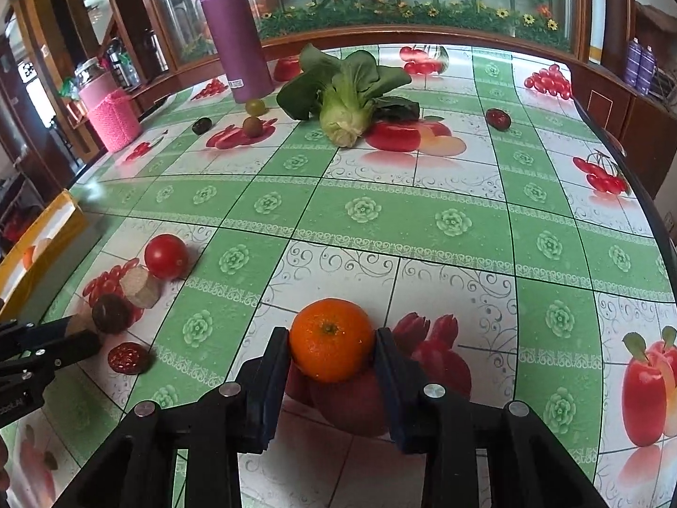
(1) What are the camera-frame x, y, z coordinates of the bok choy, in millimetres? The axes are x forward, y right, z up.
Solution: [220, 15, 145]
